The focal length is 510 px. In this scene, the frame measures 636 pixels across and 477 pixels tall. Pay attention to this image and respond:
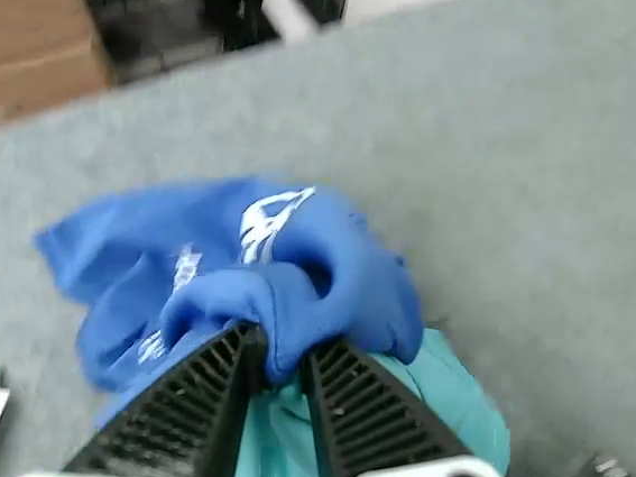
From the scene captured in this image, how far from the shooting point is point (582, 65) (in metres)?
0.47

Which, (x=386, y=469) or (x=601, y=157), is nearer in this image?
(x=386, y=469)

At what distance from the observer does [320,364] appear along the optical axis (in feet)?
0.37

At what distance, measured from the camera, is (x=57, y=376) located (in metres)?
0.35

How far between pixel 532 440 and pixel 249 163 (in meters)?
0.29

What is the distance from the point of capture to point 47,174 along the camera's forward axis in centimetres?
42.6

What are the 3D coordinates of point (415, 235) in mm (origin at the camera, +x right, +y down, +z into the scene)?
(75, -3, 398)

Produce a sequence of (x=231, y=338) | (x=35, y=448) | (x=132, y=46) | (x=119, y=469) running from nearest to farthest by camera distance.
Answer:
1. (x=119, y=469)
2. (x=231, y=338)
3. (x=35, y=448)
4. (x=132, y=46)

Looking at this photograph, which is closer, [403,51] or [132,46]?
[403,51]

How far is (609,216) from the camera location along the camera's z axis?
411 millimetres

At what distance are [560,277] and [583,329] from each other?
40mm

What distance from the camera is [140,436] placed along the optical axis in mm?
87

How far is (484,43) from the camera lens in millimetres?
482

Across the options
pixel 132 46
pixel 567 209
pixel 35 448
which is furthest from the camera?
pixel 132 46

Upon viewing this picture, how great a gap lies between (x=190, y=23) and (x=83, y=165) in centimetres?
123.0

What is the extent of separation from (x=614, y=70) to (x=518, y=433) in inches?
13.15

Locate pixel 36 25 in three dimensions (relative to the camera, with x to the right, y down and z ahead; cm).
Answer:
(-60.6, -45.9, 108.6)

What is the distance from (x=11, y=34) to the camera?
1.07m

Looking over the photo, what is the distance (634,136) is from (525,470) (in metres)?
0.29

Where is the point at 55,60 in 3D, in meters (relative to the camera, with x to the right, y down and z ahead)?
(-0.586, -0.398, 1.129)

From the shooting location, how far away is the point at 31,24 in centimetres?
107.9

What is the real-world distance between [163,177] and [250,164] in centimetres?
7.4
